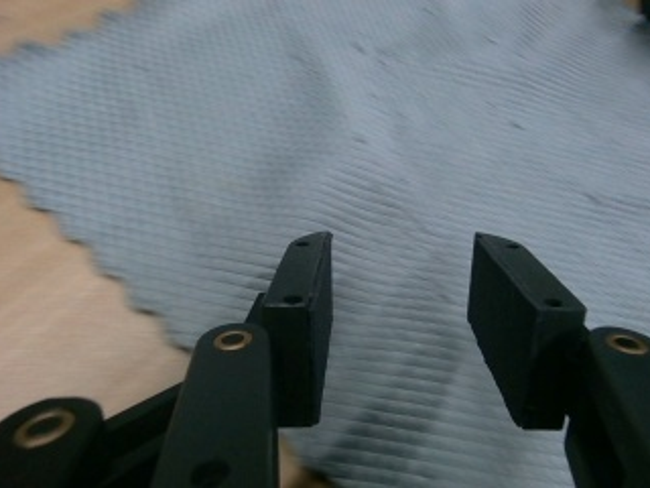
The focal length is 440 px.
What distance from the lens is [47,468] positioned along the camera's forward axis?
0.05 meters

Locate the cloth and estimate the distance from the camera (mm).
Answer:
(437, 143), 146 mm

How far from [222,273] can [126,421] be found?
2.24 inches

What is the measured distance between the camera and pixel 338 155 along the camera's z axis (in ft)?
0.46

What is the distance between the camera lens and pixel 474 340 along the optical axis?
10.2cm

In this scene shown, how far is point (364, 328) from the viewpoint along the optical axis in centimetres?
11.0

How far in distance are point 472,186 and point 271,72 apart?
7.8 centimetres

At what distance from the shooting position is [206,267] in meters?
0.12

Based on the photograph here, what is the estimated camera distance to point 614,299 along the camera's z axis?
0.13 m

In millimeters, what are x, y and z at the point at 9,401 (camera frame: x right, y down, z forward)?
(-67, 33, 99)

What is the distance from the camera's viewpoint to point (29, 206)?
12.0 centimetres

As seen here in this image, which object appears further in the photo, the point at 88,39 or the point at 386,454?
the point at 88,39

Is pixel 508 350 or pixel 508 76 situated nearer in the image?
pixel 508 350

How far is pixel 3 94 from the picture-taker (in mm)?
134

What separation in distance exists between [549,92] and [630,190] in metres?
0.05

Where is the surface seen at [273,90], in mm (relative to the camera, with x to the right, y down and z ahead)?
(-17, -51, 148)

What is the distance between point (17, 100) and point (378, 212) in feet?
0.36

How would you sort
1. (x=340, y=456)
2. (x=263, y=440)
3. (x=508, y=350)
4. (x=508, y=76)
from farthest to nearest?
1. (x=508, y=76)
2. (x=340, y=456)
3. (x=508, y=350)
4. (x=263, y=440)
